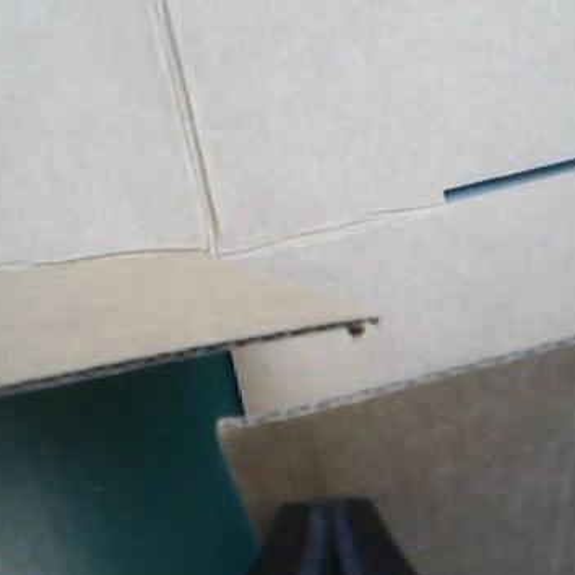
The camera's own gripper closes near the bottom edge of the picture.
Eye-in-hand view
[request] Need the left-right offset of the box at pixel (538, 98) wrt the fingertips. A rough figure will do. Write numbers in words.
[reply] Five centimetres to the right.
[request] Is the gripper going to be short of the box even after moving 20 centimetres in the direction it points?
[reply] No.
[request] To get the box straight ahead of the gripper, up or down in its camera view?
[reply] Up.
